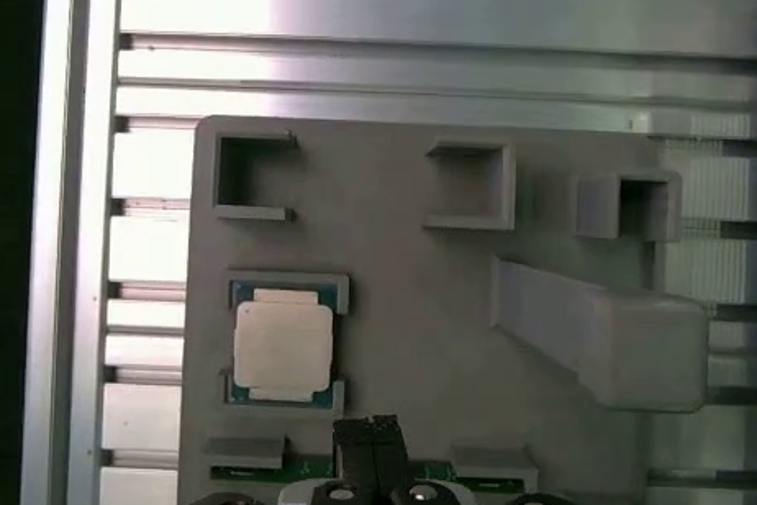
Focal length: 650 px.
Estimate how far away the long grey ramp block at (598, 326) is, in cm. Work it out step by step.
Physical span ≈ 2.7 cm
Edges: (586, 388), (607, 289)
Span in pixels = √((607 − 586)² + (388 − 289)²) = 101 px
Depth = focal length × physical span / span in pixels = 650 × 2.7 / 101 = 17.4 cm
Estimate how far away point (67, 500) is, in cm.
31.1
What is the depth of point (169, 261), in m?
0.313
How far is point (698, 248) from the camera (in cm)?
31.1
